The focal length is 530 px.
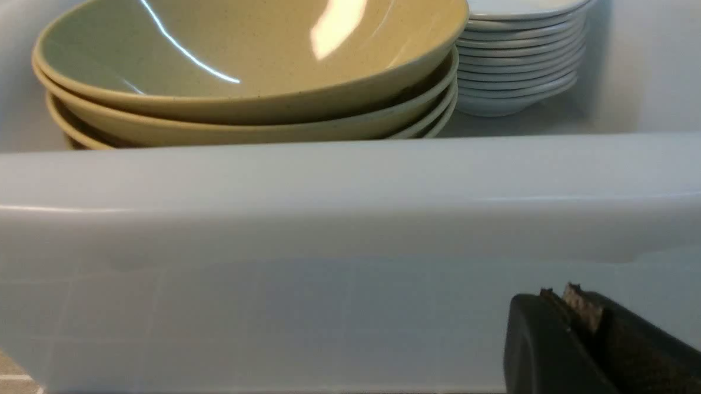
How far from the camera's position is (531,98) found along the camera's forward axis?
1.286ft

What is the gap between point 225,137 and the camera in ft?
0.694

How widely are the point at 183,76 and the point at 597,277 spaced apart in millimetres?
284

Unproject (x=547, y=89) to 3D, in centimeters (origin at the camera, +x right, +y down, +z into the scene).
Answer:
(14.4, -7.9, 39.1)

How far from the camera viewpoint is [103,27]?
1.007 ft

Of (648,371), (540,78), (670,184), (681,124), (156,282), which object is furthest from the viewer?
(540,78)

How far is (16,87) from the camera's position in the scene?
262 millimetres

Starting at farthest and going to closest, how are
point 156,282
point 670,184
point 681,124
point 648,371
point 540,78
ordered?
point 540,78
point 681,124
point 156,282
point 670,184
point 648,371

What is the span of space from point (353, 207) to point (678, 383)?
7.4 centimetres

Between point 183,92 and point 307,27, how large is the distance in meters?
0.096

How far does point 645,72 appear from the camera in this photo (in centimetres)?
33.9

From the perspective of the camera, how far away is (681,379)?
8.5 centimetres

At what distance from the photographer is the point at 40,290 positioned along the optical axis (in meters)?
0.170

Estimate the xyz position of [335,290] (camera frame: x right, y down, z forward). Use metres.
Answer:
(-0.005, 0.029, 0.163)

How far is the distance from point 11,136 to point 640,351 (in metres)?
0.276

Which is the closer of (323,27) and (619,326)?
(619,326)

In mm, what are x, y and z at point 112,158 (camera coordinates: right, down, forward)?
(-66, -11, 149)

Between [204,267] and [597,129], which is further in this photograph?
[597,129]

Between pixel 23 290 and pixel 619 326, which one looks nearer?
pixel 619 326

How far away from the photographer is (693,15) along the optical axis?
292 mm

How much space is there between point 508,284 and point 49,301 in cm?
14.7

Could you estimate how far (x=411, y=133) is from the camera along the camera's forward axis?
9.69 inches

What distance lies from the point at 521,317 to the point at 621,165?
5.4 centimetres
